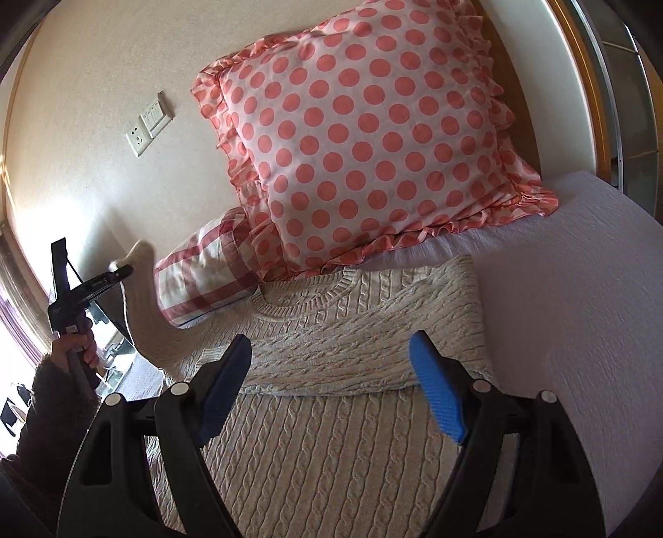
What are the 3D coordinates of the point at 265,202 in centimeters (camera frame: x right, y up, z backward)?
(-11.6, 12.0, -43.7)

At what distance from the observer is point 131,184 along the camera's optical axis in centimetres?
53.9

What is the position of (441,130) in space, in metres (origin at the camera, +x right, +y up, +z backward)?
(0.151, 0.191, -0.289)

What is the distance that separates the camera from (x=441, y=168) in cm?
31.3

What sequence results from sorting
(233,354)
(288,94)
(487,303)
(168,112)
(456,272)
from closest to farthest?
(233,354) → (487,303) → (456,272) → (288,94) → (168,112)

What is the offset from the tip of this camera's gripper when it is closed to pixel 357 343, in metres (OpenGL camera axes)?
(0.027, -0.042, -0.133)

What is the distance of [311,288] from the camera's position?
1.307 feet

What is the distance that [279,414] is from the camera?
227 mm

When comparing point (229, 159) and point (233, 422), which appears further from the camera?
point (229, 159)

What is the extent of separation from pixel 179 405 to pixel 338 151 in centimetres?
34.2

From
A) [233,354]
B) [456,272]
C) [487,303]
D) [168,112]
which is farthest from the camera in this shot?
[168,112]

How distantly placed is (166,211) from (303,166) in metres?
0.465

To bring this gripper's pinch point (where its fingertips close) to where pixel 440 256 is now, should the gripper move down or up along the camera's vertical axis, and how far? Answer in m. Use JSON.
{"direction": "up", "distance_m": 0.054}

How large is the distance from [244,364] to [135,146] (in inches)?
27.26

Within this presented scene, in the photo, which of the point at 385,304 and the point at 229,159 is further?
the point at 229,159

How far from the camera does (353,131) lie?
0.310m

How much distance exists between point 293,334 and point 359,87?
1.118 feet

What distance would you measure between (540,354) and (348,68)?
38.7cm

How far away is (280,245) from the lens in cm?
44.4

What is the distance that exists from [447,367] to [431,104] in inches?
13.13

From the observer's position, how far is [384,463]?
14.6 centimetres

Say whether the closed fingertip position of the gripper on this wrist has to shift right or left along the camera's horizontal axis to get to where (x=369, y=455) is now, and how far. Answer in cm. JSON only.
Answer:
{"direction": "right", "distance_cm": 2.9}

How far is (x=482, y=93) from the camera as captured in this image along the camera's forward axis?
0.842 ft

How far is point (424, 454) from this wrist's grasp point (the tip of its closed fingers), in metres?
0.117

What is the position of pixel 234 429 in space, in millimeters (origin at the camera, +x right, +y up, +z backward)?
(-107, -178, -229)

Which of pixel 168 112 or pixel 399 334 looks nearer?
pixel 399 334

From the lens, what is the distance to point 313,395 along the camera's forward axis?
23.2 cm
